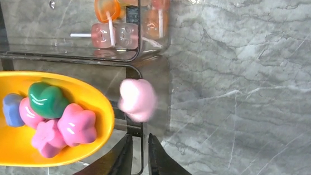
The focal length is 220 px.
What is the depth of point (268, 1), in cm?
14.2
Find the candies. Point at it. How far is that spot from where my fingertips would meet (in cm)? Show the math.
Where the fingertips would meet: pixel (139, 140), depth ≈ 14.9 cm
Candies: pixel (47, 100), depth ≈ 11.9 cm
Forward = object depth − fingertip depth = 11.9 − 14.9 = -3.0 cm
Right of the fingertips ≈ -4.9 cm
Down from the fingertips ≈ -2.5 cm
Straight-line distance = √(forward² + right² + down²) = √((-3.0)² + (-4.9)² + (-2.5)²) = 6.3 cm
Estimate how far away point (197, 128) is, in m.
0.189
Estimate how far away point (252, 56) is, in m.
0.156
